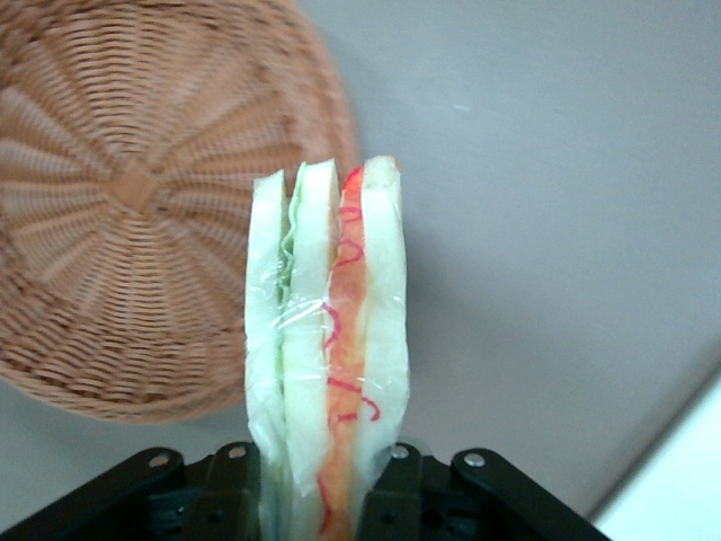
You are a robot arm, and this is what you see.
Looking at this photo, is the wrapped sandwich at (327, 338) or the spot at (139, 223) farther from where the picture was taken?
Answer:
The spot at (139, 223).
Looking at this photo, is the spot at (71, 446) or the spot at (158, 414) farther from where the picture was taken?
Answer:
The spot at (71, 446).
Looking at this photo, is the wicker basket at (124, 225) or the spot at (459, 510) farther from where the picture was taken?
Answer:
The wicker basket at (124, 225).
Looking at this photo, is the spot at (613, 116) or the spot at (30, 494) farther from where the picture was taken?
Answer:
The spot at (30, 494).
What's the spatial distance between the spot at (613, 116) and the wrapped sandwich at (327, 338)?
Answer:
25 cm.
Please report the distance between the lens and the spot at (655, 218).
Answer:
28 cm.
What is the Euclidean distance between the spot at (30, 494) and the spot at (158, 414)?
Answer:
19 cm.
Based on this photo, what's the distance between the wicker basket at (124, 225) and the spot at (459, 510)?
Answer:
28 cm.
